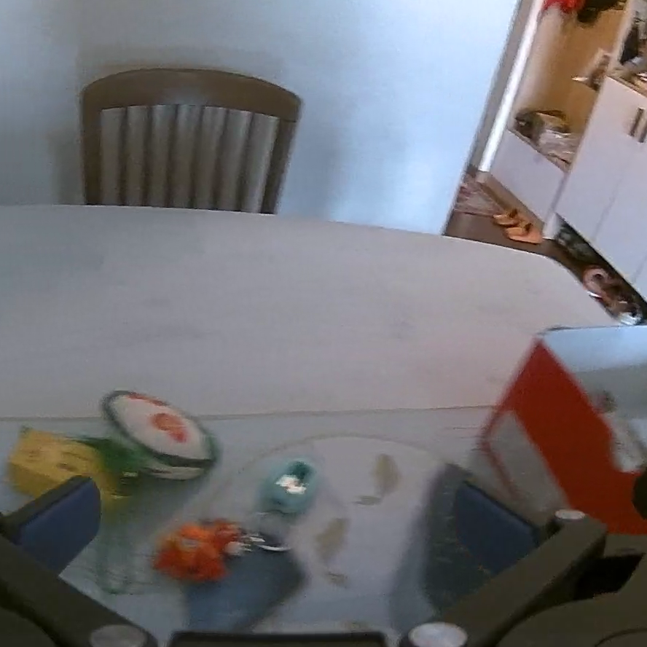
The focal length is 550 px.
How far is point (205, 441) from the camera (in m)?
0.33
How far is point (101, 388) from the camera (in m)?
0.38
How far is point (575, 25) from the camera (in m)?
2.33
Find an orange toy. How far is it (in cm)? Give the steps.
Location: (196, 551)
Edges: (157, 551), (237, 551)
Size in the image = 237 − 157 = 80 px
True size ≈ 4.6 cm
Distance = focal length × true size / size in the image = 550 × 4.6 / 80 = 31.6 cm
